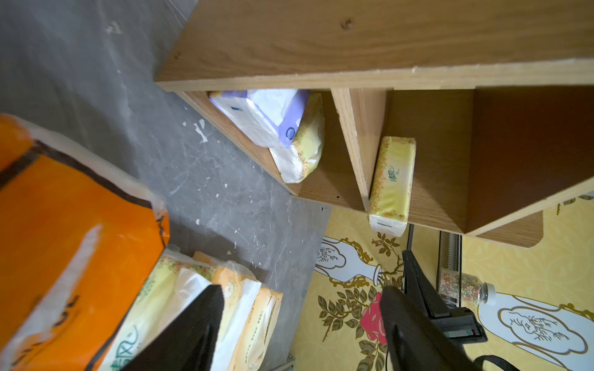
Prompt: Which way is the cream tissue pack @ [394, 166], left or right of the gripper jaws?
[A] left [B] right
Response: B

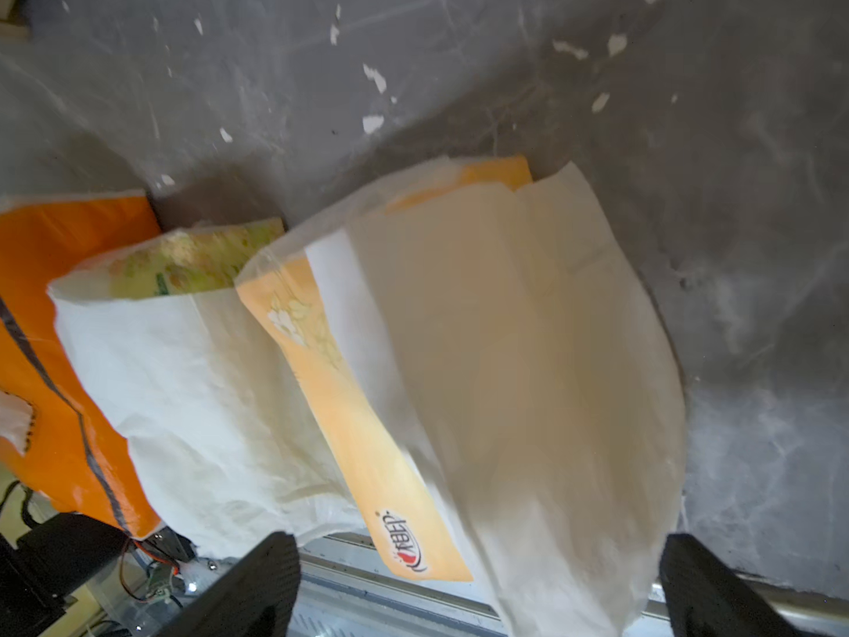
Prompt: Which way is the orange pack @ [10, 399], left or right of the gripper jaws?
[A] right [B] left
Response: B

